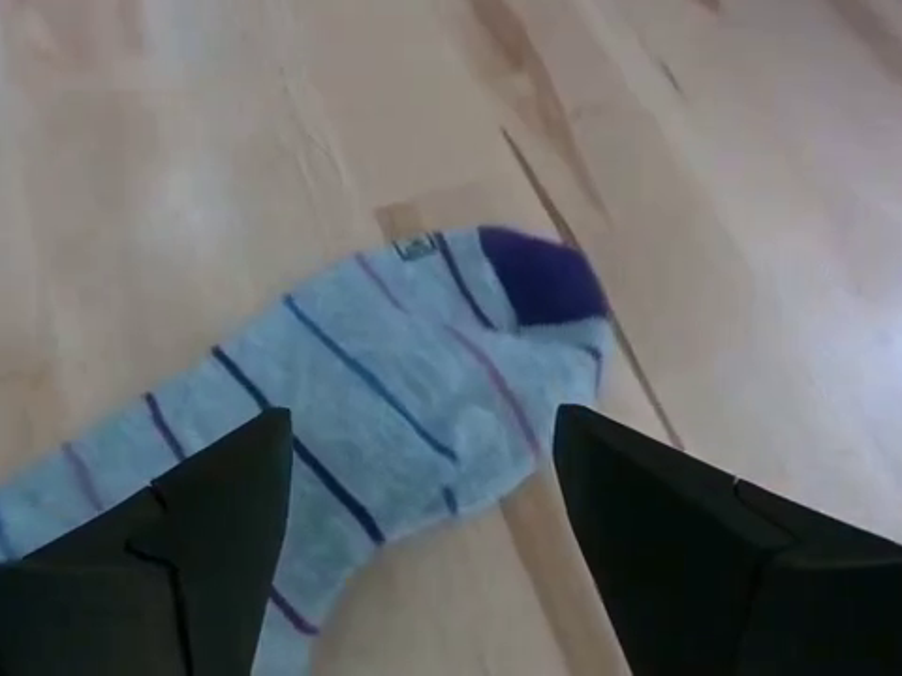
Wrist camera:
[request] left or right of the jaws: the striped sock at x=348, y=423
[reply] left
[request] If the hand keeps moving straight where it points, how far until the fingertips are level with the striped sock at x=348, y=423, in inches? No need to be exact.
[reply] 1
